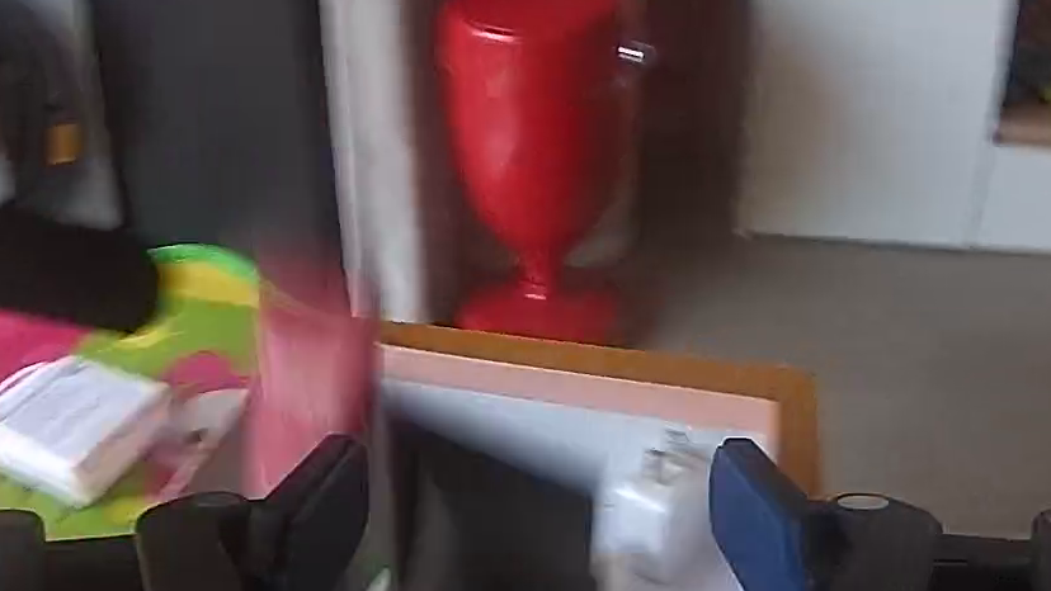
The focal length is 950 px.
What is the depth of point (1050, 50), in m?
1.64
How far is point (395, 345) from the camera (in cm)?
37.6
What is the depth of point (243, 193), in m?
1.32
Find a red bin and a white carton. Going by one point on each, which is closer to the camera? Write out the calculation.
Red bin: at (537, 138), depth ≈ 118.0 cm
White carton: at (74, 430), depth ≈ 38.3 cm
Compare the depths: 38.3 < 118.0
Closer to the camera: white carton
